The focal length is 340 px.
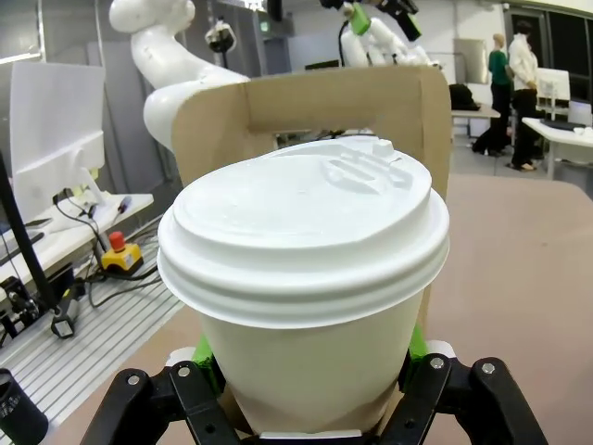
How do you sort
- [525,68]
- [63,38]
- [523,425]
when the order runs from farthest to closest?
1. [525,68]
2. [63,38]
3. [523,425]

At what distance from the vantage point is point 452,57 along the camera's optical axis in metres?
4.98

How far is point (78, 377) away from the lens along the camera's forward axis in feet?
1.52

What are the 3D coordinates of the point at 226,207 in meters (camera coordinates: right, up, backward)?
(-0.018, 0.006, -0.086)

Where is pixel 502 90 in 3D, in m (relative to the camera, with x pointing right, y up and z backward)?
(2.659, 1.803, -3.521)

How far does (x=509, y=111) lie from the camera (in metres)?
3.62

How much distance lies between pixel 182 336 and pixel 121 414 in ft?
0.91

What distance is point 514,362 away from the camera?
231 millimetres

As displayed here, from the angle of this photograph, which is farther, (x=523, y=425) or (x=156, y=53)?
(x=156, y=53)

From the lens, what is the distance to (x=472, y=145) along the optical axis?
14.185 ft

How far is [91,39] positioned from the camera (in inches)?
104.64

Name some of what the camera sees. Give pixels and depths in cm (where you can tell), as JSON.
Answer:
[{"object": "cup", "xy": [305, 305], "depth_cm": 6.8}, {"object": "handle", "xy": [305, 101]}]

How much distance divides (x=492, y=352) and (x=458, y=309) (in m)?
0.07

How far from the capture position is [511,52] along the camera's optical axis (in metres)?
2.92

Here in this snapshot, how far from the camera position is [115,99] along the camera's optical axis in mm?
3153

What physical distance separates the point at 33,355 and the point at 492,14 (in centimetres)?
685.8

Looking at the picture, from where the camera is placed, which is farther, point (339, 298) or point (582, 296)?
point (582, 296)

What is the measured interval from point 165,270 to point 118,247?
77.1 cm
